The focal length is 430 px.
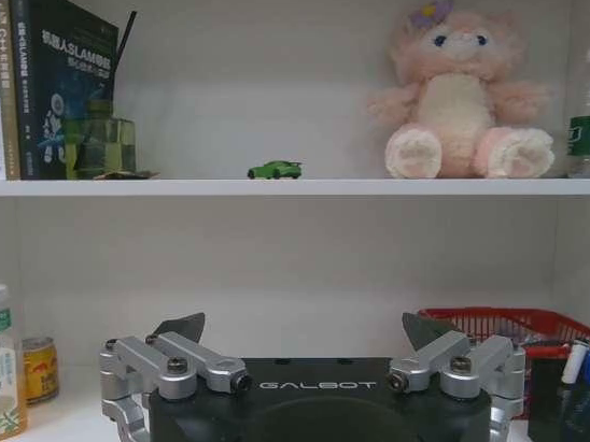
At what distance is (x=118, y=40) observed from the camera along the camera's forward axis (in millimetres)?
708

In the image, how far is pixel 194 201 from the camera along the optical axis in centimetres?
74.0

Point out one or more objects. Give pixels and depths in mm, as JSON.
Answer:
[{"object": "tiny green toy car", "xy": [276, 170], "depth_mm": 551}]

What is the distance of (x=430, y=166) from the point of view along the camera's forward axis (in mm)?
536

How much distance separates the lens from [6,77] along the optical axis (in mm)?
535

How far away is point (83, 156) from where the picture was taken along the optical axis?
1.995ft

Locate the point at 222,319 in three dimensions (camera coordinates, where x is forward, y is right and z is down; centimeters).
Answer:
(76.2, -13.2, 18.0)

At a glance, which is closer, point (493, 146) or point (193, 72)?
point (493, 146)

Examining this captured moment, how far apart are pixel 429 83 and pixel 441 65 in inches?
1.16

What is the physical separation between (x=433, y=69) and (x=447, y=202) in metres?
0.234

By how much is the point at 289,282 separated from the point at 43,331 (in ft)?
1.529

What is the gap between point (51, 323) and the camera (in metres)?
0.762

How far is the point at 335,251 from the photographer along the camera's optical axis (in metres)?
0.750

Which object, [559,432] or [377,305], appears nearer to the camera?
[559,432]

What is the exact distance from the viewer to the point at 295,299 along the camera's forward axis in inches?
29.86

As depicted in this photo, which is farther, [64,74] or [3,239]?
[3,239]

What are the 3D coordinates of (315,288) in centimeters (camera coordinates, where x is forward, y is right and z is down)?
(75.6, 3.7, 12.1)

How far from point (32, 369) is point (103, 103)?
1.357ft
